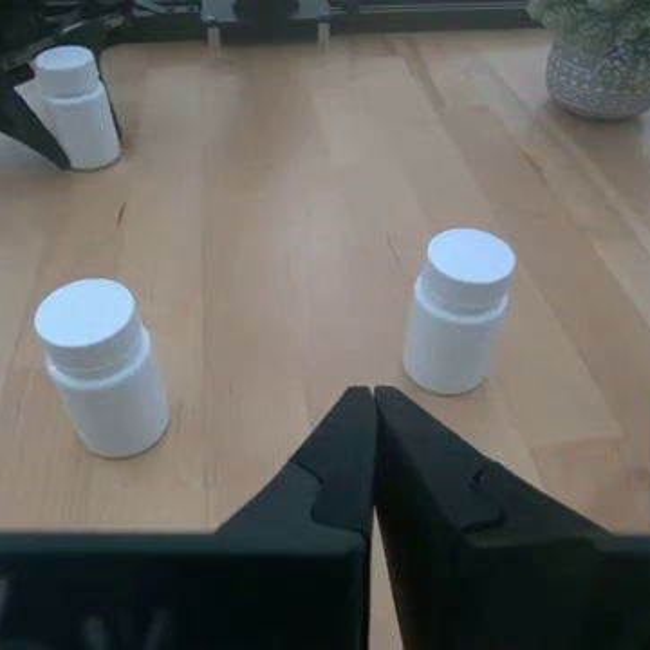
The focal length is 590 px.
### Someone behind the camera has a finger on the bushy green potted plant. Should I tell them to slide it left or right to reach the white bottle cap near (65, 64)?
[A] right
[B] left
[B]

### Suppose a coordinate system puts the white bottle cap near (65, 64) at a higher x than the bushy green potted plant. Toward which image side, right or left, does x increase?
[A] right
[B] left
[B]

